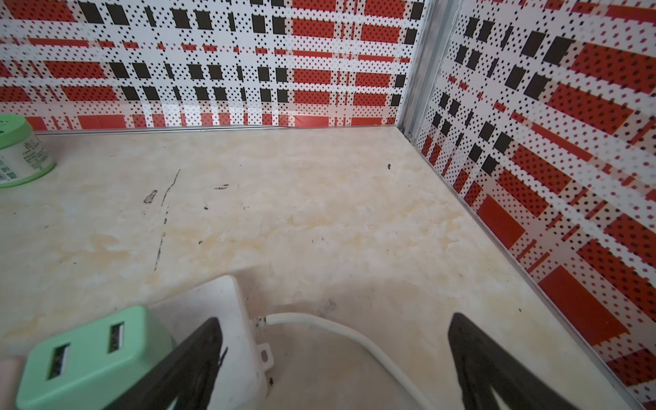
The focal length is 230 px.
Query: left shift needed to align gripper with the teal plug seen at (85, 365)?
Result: Yes
